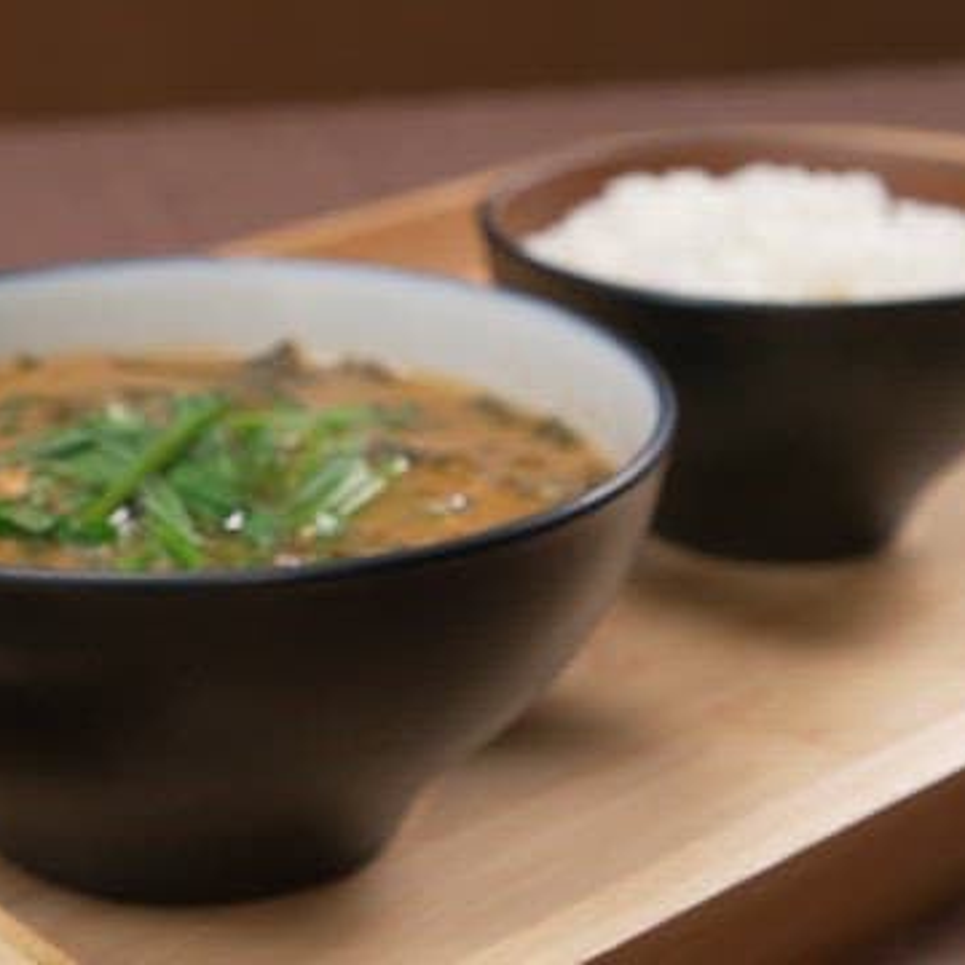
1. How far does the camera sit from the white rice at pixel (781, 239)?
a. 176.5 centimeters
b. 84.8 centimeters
b.
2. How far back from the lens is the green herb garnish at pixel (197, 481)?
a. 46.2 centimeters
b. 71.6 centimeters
b.
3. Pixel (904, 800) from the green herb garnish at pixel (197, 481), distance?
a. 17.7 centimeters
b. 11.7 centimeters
b.
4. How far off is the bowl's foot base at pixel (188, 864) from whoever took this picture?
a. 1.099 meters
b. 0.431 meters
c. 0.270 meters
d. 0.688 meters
d.
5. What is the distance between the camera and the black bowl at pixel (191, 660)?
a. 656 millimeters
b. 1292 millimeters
a.
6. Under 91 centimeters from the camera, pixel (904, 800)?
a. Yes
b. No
a.
